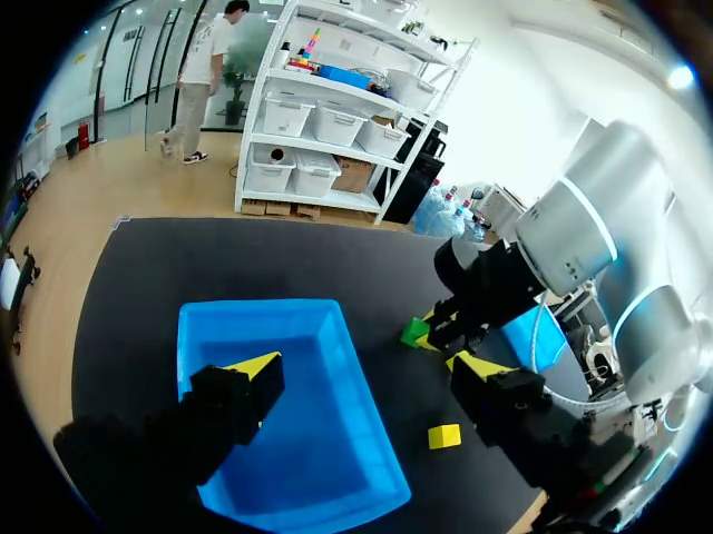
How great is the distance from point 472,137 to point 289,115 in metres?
2.009

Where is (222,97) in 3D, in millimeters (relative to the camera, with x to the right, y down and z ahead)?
(-1719, -2072, 1790)

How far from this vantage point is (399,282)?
0.430m

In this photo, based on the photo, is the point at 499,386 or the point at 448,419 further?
the point at 448,419

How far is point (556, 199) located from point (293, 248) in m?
0.367

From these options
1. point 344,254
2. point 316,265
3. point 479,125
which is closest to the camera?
point 316,265

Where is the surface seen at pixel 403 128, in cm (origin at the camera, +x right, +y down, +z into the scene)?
(29.1, -114.0, 160.0)

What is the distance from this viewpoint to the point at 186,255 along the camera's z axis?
0.895 ft

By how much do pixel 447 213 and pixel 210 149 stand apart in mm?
2352

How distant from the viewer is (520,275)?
0.194m

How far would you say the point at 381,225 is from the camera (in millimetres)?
1903

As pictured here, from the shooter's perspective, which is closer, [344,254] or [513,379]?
[513,379]

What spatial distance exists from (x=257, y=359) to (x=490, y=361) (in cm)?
43.1

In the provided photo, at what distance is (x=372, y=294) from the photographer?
0.382 meters

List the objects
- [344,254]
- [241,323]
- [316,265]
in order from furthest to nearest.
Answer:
[344,254] > [316,265] > [241,323]

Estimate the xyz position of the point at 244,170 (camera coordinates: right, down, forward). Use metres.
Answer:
(-0.753, -0.621, 1.203)

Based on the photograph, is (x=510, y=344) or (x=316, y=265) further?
(x=510, y=344)

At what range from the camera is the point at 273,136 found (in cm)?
109.4

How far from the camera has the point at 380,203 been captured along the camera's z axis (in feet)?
6.028

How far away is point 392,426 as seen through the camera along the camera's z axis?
24.3cm

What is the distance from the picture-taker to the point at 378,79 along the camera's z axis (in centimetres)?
114.4

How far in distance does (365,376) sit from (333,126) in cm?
137.1

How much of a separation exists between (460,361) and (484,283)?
0.140m
